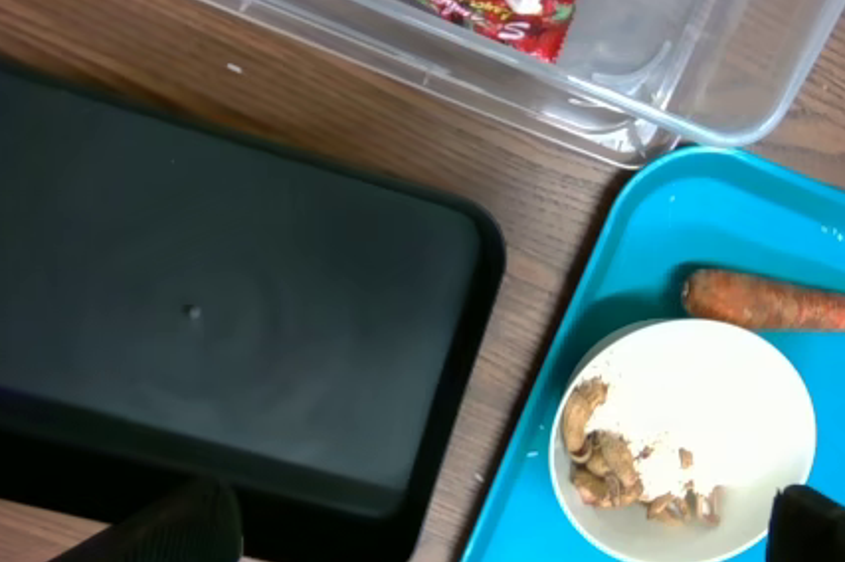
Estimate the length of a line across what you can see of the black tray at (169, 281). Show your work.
Physical size ~ 18.7 cm
Edge pixels: (76, 513), (194, 127)
Size in pixels = sqrt((194 - 76)**2 + (513 - 127)**2) = 404 px
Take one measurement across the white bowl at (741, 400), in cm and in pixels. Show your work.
Physical size ~ 11.8 cm
Edge pixels: (551, 444), (816, 444)
Size in pixels = 816 - 551 = 265 px
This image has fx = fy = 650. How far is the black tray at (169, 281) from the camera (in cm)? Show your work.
Depth = focal length * physical size / size in pixels = 650 * 18.7 / 404 = 30.1 cm
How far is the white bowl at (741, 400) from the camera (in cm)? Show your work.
Depth = focal length * physical size / size in pixels = 650 * 11.8 / 265 = 28.9 cm
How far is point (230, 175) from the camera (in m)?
0.296
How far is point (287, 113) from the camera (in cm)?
29.4
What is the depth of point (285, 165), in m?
0.297
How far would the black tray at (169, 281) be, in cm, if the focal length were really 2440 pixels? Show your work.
Depth = focal length * physical size / size in pixels = 2440 * 18.7 / 404 = 112.9 cm
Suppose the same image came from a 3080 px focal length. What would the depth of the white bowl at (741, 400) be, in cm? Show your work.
Depth = focal length * physical size / size in pixels = 3080 * 11.8 / 265 = 137.1 cm
